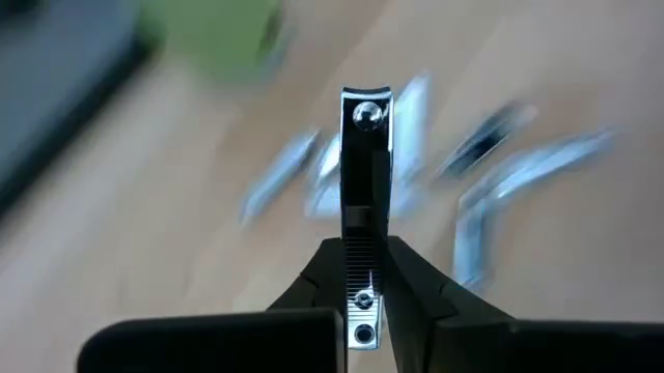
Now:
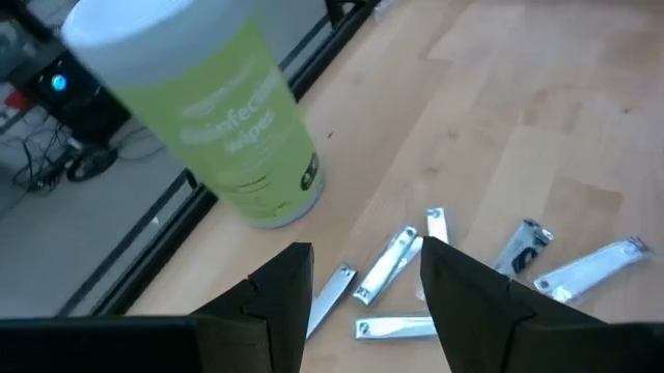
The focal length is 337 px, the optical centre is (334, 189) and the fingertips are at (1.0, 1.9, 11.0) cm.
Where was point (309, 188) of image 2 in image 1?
[270, 49]
